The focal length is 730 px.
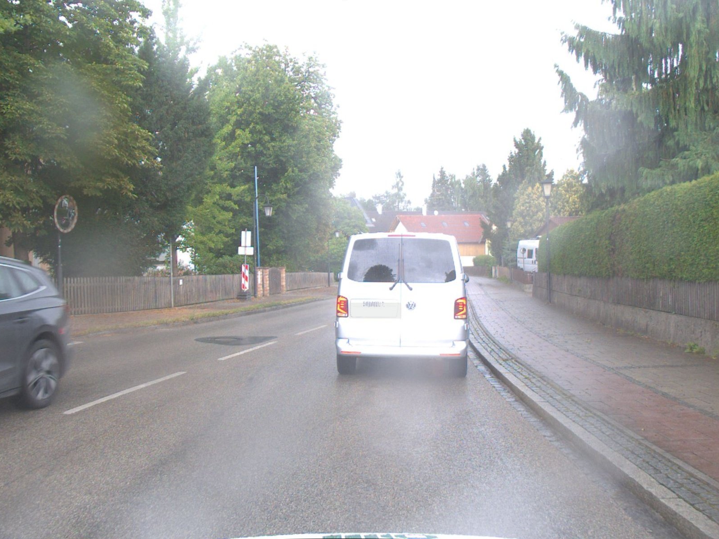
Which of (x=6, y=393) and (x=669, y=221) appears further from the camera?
(x=669, y=221)

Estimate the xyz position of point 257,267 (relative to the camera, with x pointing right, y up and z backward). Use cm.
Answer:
(-491, 12, -3476)

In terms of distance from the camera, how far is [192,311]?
76.4 ft

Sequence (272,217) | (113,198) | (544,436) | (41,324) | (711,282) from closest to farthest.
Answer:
1. (544,436)
2. (41,324)
3. (711,282)
4. (113,198)
5. (272,217)

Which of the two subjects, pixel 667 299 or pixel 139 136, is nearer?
pixel 667 299

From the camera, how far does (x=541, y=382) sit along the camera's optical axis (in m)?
9.12

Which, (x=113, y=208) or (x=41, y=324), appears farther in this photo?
(x=113, y=208)

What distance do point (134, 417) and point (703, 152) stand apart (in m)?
12.7

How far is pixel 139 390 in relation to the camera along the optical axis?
8824 mm

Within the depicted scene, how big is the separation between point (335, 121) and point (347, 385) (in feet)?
143

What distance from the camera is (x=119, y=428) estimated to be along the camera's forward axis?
6857 mm

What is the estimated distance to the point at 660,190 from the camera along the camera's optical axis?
1350cm

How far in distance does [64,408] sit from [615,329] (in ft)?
37.5

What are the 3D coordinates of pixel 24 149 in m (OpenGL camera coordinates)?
(-7.75, 2.65, -16.59)

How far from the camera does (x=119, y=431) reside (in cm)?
682

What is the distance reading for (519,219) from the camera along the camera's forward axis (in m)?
52.1

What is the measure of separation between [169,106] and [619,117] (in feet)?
40.5

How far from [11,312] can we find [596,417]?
5789 mm

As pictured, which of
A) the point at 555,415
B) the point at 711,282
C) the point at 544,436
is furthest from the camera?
the point at 711,282

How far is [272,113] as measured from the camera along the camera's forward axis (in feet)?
131

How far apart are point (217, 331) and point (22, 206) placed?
554cm

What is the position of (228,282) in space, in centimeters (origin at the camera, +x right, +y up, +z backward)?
(-547, -53, -3027)

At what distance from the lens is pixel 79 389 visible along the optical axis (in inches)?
329
